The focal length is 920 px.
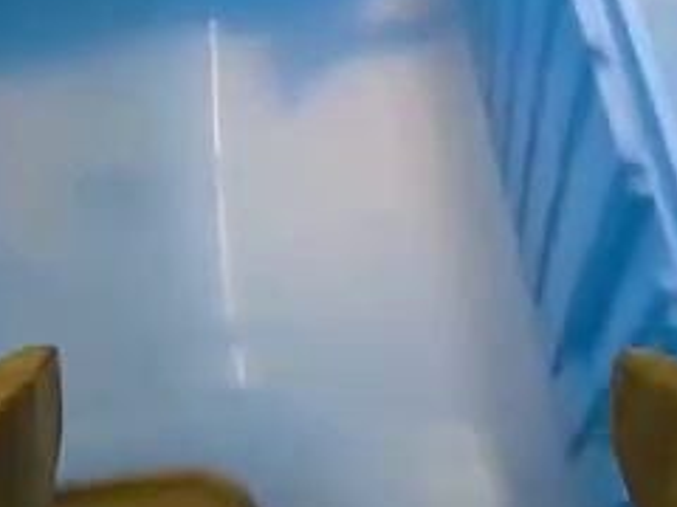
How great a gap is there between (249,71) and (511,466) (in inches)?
9.17

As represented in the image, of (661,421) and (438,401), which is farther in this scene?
(438,401)

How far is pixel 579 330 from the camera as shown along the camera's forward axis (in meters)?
0.332

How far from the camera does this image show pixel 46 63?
49.1 cm

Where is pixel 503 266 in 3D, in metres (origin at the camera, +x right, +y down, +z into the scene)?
(0.072, 0.005, 0.414)

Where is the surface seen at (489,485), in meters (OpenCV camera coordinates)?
(0.060, 0.094, 0.379)

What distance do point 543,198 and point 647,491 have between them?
0.822ft

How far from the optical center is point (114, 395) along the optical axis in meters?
0.413

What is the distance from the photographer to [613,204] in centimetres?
25.4

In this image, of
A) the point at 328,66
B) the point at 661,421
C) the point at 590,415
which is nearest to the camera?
the point at 661,421

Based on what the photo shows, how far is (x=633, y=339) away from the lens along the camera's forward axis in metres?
0.267

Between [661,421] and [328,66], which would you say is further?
[328,66]

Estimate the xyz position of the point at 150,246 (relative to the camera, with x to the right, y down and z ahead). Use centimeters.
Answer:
(-9.2, -0.4, 44.0)

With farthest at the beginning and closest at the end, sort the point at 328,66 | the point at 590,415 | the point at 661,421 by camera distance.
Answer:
the point at 328,66 > the point at 590,415 > the point at 661,421

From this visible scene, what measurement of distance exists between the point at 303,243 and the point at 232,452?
0.101 m

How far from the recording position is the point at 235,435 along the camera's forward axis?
0.399 meters

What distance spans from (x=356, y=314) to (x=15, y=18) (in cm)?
26.8

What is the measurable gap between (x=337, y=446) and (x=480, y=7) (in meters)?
0.207

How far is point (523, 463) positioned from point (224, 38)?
0.261 meters

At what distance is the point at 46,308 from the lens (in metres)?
0.434

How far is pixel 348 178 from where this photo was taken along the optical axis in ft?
1.445

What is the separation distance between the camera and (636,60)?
0.241 m
